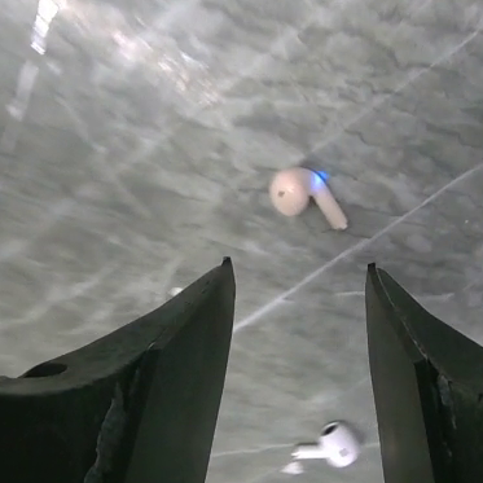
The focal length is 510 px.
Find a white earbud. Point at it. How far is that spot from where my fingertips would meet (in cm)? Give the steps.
Where the fingertips would meet: at (296, 280), depth: about 14.9 cm
White earbud: at (325, 446), depth: about 22.4 cm
Forward = object depth - fingertip depth = 22.4 - 14.9 = 7.5 cm
Right of the fingertips: about 1.0 cm
Down from the fingertips: about 8.3 cm
Straight-line distance = sqrt(forward^2 + right^2 + down^2) = sqrt(7.5^2 + 1.0^2 + 8.3^2) = 11.2 cm
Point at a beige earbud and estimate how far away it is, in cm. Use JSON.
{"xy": [306, 193], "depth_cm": 18.1}
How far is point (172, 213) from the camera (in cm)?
19.6
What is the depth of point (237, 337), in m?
0.216
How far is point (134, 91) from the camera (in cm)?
17.8
